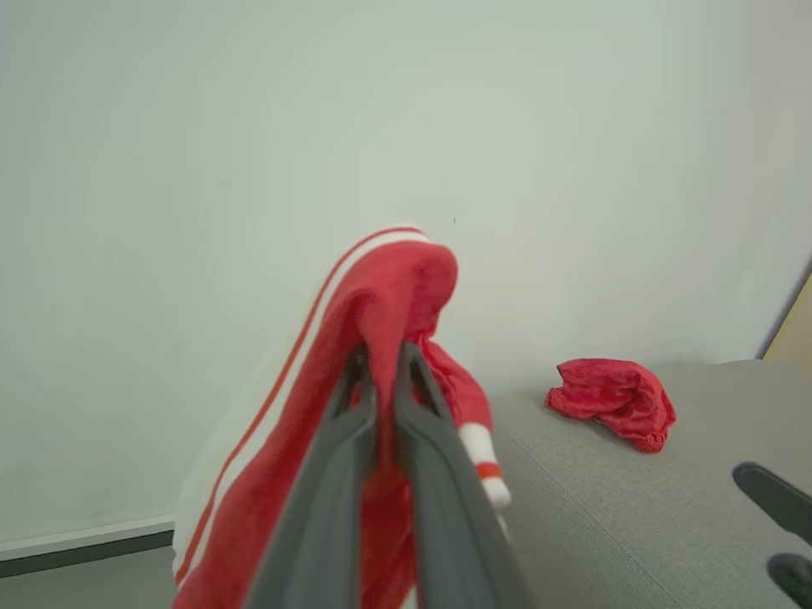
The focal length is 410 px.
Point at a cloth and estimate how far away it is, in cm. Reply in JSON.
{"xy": [609, 392], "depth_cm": 60.2}
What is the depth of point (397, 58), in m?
0.532
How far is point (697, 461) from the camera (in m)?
0.573
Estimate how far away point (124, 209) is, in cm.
48.0
